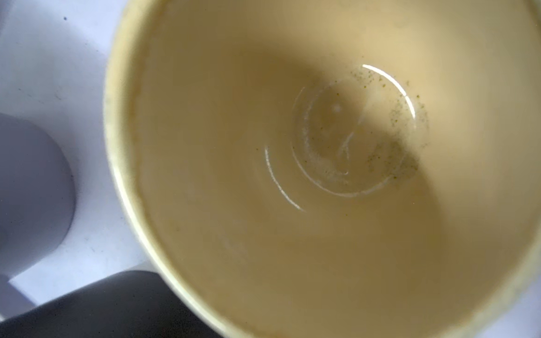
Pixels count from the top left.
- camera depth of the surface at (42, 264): 19.7 centimetres.
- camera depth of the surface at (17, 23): 18.5 centimetres.
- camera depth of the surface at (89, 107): 17.8 centimetres.
